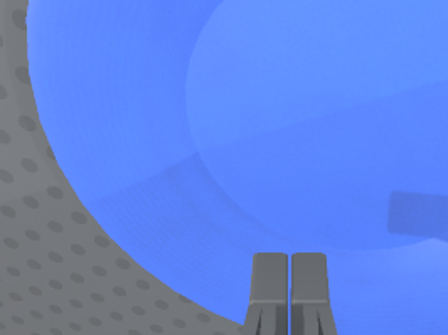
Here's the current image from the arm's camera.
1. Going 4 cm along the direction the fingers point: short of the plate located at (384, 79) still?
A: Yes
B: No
B
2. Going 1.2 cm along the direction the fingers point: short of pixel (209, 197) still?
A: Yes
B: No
A
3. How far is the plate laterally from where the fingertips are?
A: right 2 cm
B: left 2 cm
A
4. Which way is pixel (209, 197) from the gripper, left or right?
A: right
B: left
B
